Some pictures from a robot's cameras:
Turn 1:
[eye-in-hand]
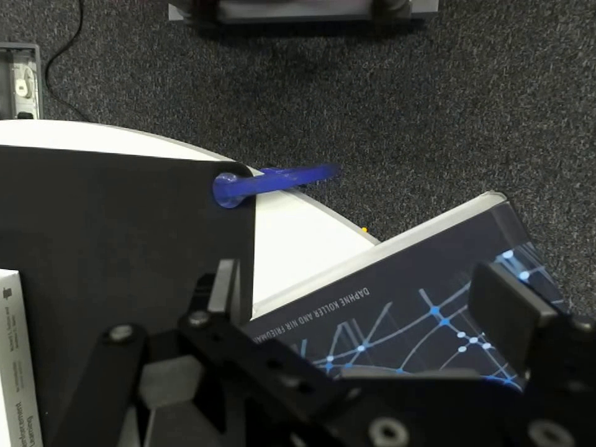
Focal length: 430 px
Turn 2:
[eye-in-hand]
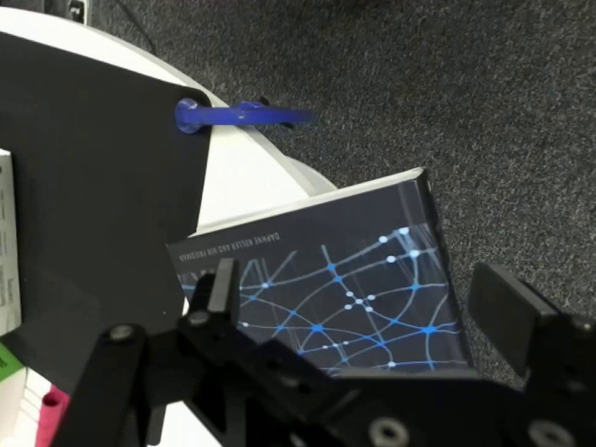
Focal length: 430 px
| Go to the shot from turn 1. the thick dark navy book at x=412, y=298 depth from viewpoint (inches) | 11 |
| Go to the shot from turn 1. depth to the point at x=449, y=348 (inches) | 11 |
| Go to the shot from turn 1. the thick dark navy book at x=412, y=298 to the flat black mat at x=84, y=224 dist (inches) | 12 |
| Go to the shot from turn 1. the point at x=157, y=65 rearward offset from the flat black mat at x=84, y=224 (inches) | 28 |
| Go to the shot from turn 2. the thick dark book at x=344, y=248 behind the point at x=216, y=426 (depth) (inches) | 7 |
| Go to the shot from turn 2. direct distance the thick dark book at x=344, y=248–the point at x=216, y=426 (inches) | 8 |
